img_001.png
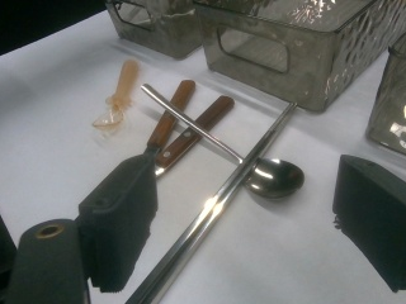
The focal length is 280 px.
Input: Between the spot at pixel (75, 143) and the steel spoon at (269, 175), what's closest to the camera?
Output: the steel spoon at (269, 175)
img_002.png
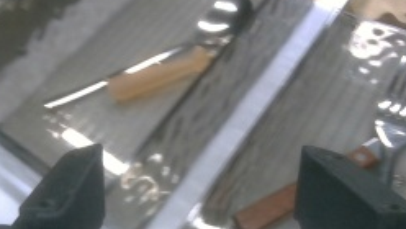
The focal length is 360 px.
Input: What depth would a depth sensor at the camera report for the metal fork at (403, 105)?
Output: ~265 mm
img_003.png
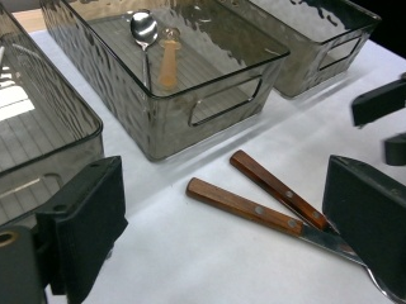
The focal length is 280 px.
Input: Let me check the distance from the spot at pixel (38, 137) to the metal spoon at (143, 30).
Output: ~190 mm
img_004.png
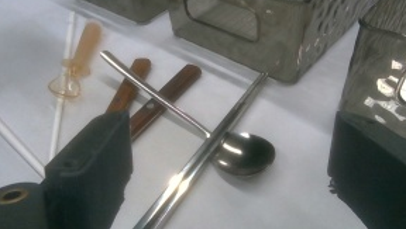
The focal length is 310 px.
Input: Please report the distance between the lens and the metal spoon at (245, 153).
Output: ~200 mm
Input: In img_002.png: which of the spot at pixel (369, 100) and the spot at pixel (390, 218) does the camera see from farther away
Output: the spot at pixel (369, 100)
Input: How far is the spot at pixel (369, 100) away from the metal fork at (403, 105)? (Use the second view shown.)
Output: ~22 mm
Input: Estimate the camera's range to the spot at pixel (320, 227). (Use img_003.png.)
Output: ~224 mm
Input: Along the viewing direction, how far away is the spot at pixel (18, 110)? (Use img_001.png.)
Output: ~338 mm
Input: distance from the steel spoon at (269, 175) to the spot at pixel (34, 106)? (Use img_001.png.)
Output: ~294 mm
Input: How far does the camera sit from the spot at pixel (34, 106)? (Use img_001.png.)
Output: ~338 mm
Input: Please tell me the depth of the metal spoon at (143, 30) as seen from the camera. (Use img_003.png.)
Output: ~348 mm
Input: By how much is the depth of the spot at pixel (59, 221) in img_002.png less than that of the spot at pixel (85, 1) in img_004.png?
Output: 348 mm
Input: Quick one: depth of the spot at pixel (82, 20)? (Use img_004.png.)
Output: ~378 mm
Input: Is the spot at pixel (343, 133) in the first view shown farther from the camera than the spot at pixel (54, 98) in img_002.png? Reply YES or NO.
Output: NO
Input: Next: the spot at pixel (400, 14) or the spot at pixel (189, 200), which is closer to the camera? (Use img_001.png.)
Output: the spot at pixel (189, 200)
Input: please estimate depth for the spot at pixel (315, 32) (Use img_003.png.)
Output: ~426 mm
